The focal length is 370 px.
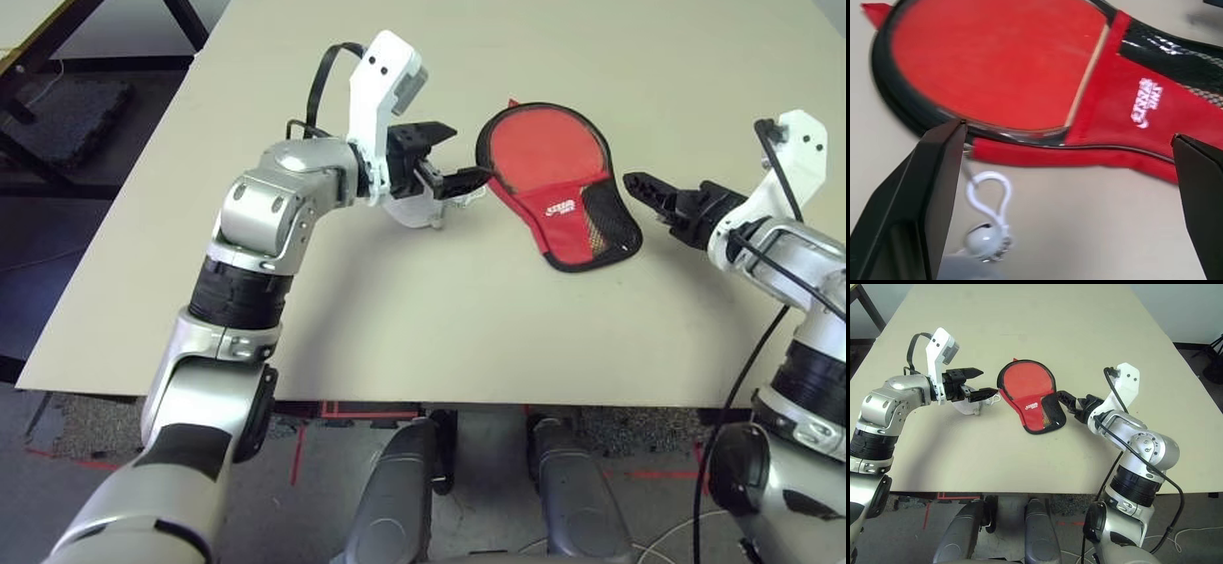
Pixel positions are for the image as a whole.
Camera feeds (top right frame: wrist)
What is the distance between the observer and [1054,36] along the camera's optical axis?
0.823 feet

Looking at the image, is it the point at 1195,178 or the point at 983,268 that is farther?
the point at 983,268

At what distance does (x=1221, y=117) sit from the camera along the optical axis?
0.231m

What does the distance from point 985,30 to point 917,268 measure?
191mm

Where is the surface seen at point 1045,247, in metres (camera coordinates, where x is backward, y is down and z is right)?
(-0.190, 0.054, 0.004)

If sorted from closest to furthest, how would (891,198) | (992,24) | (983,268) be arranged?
(891,198) → (983,268) → (992,24)

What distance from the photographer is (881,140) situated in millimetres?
203

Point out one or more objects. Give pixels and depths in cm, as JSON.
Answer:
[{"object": "white clip", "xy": [988, 197], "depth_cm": 19.9}]

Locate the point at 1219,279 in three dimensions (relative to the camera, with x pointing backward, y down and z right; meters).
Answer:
(-0.092, 0.034, 0.045)

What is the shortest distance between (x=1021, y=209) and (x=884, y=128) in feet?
0.289

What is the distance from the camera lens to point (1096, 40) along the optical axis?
254 millimetres

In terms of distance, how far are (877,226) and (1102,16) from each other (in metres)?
0.236

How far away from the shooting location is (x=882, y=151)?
20.0cm

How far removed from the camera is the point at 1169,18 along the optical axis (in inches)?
12.04

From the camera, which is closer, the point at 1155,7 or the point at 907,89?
the point at 907,89

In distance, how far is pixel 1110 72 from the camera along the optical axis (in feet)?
0.779

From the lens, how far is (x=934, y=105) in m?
0.211

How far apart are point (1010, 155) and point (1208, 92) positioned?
140 mm
